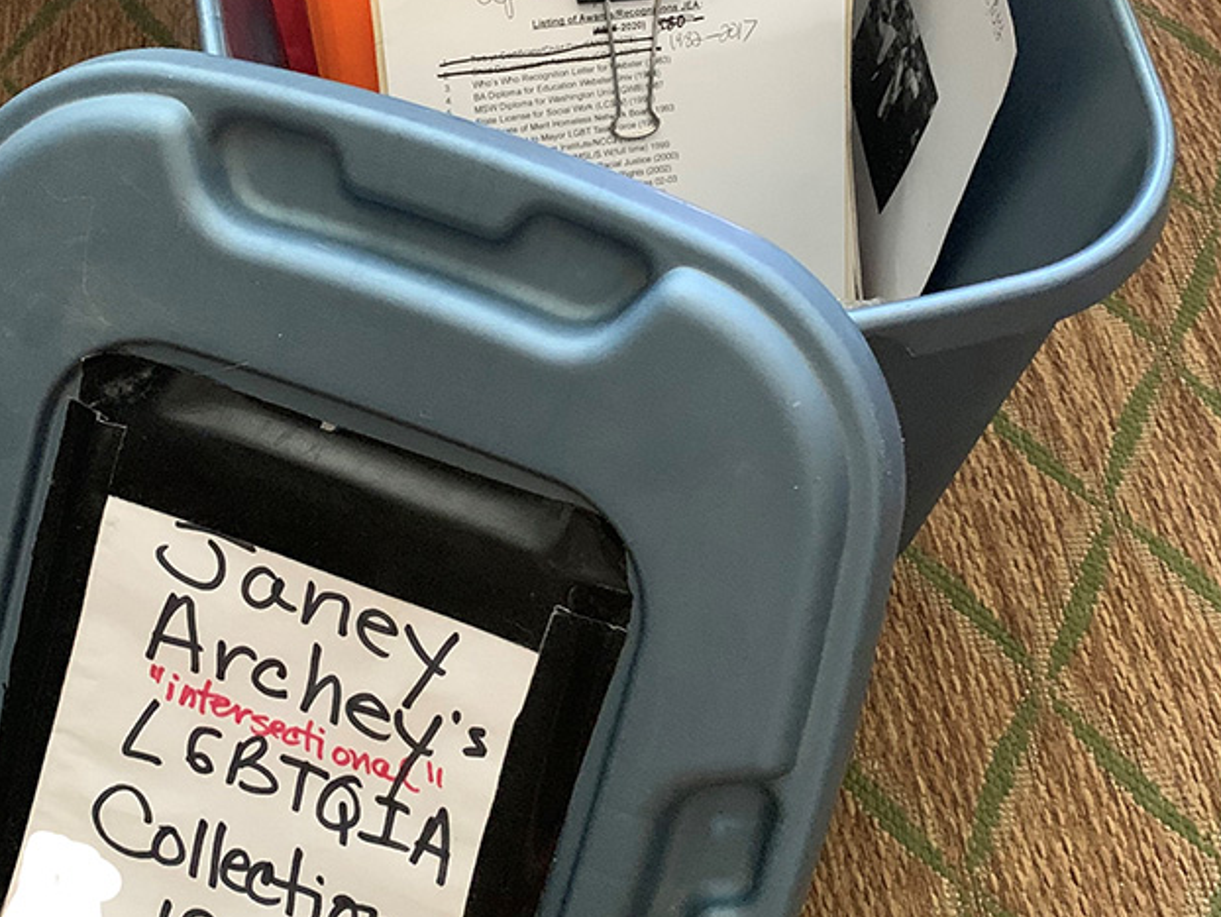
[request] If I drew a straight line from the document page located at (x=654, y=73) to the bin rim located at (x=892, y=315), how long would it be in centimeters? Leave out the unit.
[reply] 23.4
